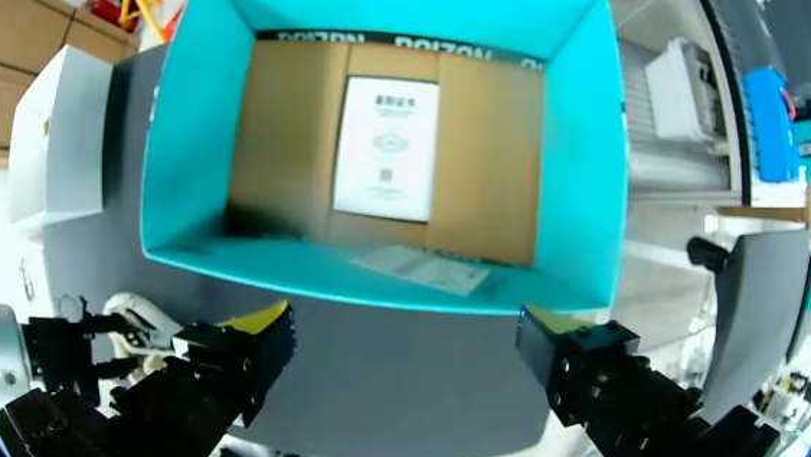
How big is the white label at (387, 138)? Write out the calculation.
Real size ≈ 16.1 cm
Opposite edges: (380, 216), (394, 80)
Apparent size = √((394 - 380)² + (216 - 80)²) = 137 px
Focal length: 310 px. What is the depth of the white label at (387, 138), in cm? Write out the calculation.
Distance from the camera = focal length × real size / apparent size = 310 × 16.1 / 137 = 36.4 cm
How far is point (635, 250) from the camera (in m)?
0.427
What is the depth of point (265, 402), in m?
0.347
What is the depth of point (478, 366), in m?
0.352
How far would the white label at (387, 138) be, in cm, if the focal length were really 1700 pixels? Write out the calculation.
Distance from the camera = focal length × real size / apparent size = 1700 × 16.1 / 137 = 199.8 cm
